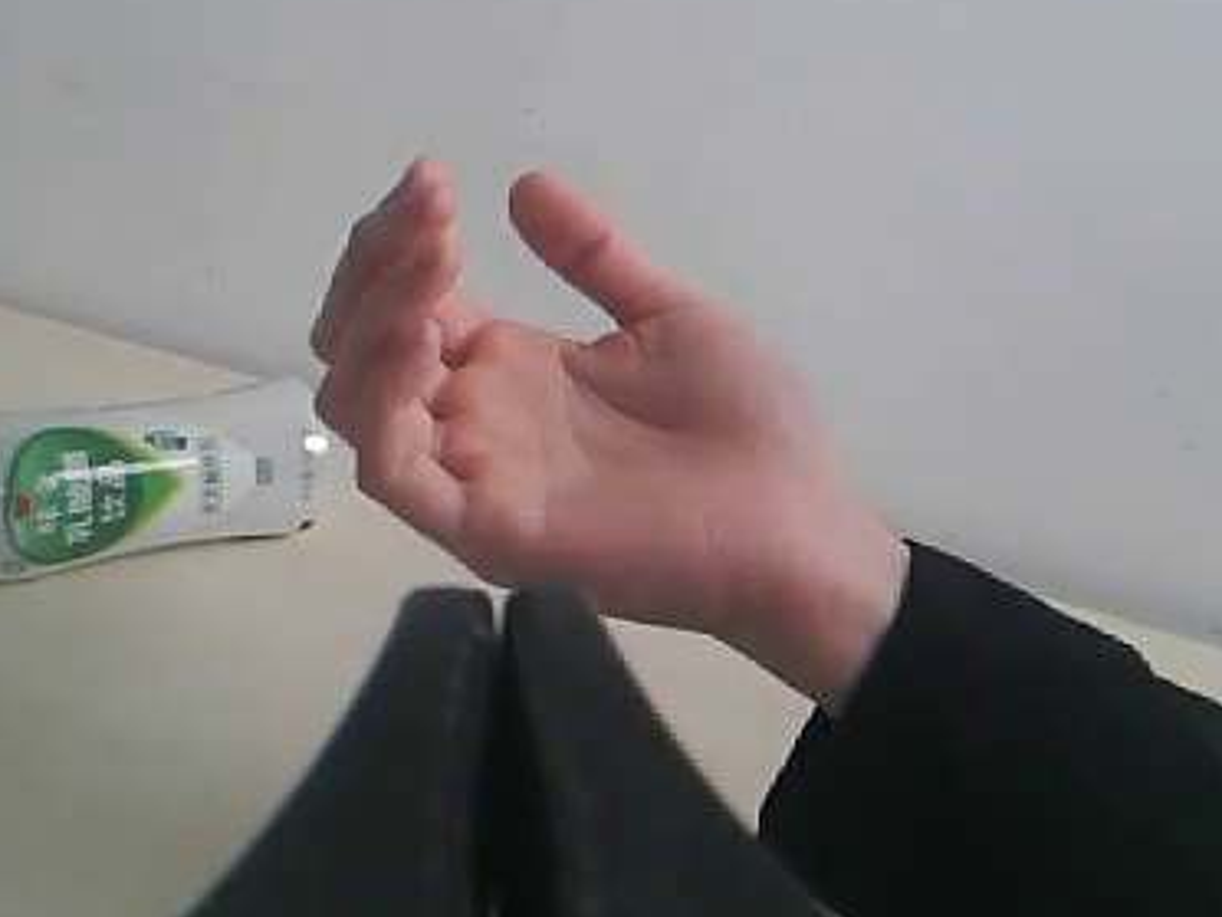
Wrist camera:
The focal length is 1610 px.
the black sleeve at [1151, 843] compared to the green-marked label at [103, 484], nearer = black sleeve
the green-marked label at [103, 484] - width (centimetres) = 6
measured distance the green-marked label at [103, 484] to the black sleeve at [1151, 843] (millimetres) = 428
